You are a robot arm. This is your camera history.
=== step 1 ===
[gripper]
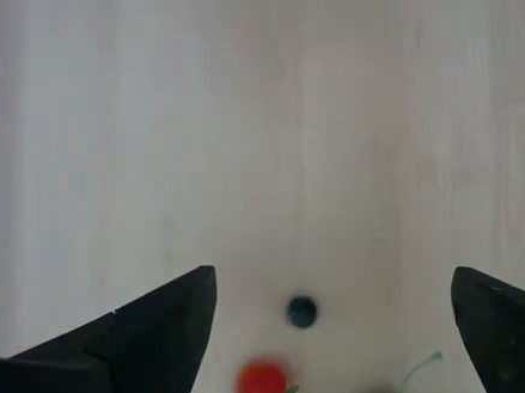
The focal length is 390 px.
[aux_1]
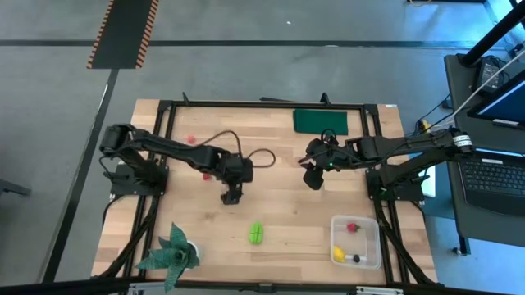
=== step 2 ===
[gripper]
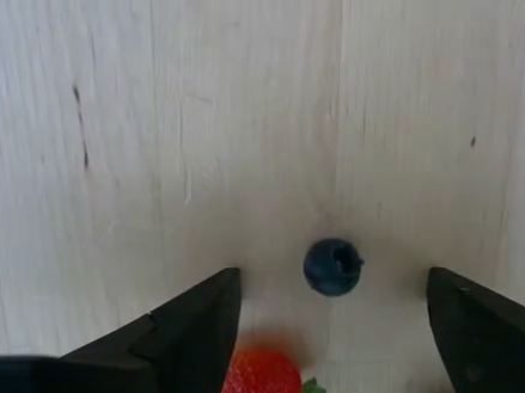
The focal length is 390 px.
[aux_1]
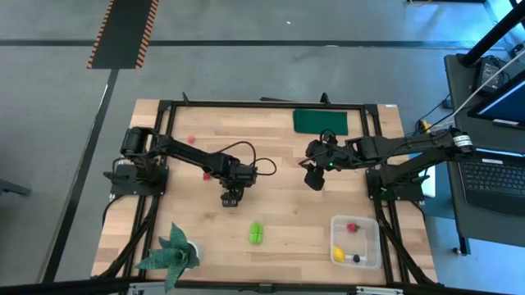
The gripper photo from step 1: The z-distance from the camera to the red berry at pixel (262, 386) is 17 cm.
